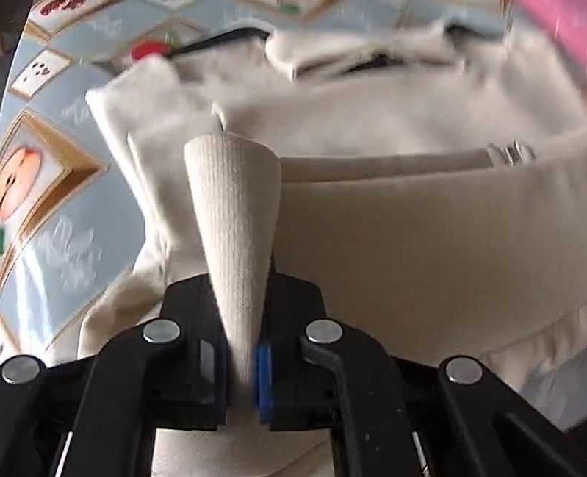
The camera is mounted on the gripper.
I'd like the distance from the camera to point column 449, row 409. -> 70 mm
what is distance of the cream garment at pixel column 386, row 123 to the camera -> 365 mm
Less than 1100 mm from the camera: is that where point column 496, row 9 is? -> Yep
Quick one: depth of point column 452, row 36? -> 457 mm
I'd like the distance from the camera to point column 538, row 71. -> 438 mm
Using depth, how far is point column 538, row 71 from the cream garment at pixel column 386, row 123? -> 233 mm
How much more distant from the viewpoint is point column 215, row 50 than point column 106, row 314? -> 160 mm
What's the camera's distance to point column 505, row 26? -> 509 mm
